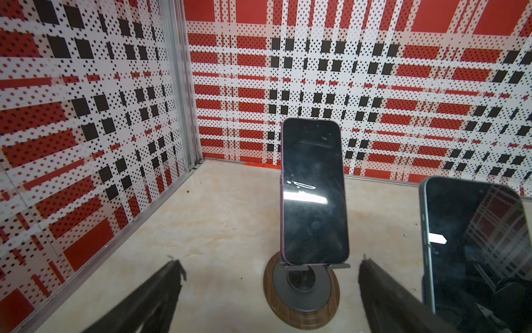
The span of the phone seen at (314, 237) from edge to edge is 0.071 m.
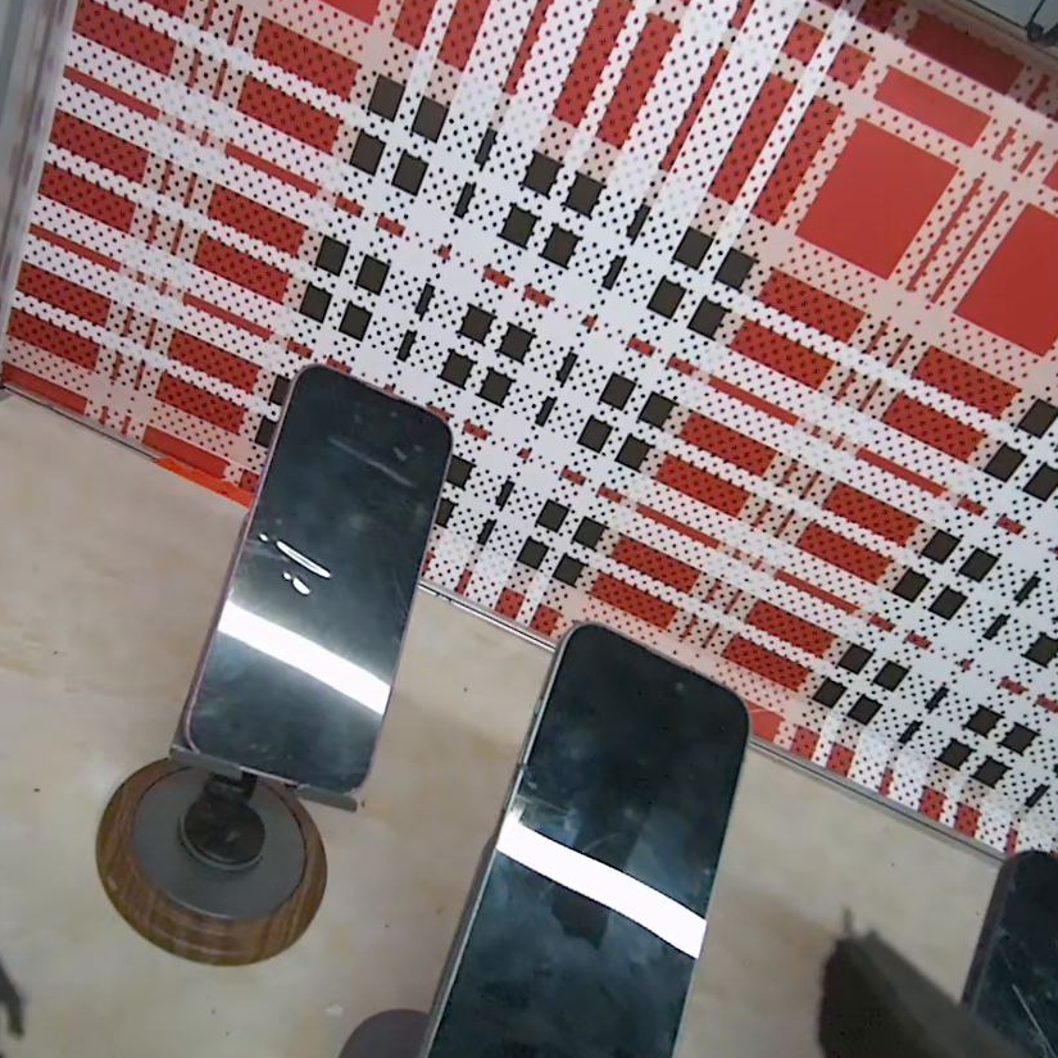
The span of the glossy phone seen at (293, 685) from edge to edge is 0.069 m.
